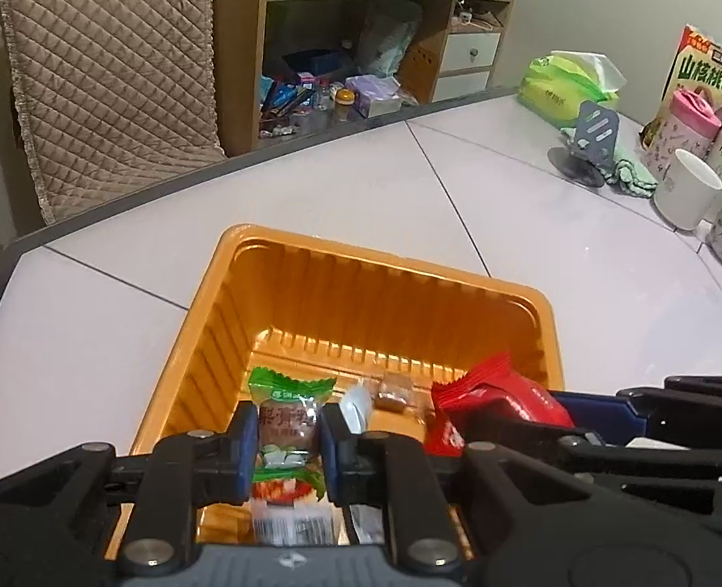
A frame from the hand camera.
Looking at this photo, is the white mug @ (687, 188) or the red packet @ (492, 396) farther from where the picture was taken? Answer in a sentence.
In terms of distance to the camera, between the white mug @ (687, 188) and the red packet @ (492, 396) the larger belongs to the white mug.
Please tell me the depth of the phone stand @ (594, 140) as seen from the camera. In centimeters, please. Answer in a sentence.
The z-distance from the camera to the phone stand @ (594, 140) is 54.0 centimeters.
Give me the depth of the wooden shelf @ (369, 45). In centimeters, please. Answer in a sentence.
The estimated depth of the wooden shelf @ (369, 45) from the camera is 126.4 centimeters.
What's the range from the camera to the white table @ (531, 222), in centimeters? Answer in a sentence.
The distance between the lens and the white table @ (531, 222) is 48.3 centimeters.
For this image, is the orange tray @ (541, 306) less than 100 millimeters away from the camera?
no
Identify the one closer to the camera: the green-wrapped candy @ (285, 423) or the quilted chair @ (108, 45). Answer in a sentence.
Looking at the green-wrapped candy @ (285, 423) and the quilted chair @ (108, 45), what sits nearer the lens is the green-wrapped candy.
